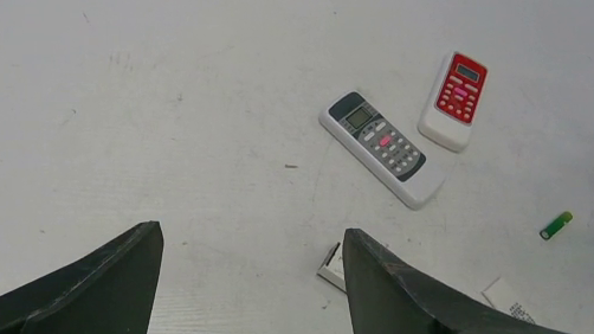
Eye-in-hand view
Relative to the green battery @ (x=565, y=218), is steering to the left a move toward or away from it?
Away from
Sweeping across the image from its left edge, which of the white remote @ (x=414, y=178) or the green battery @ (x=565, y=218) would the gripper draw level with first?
The white remote
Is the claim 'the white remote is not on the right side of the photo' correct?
No
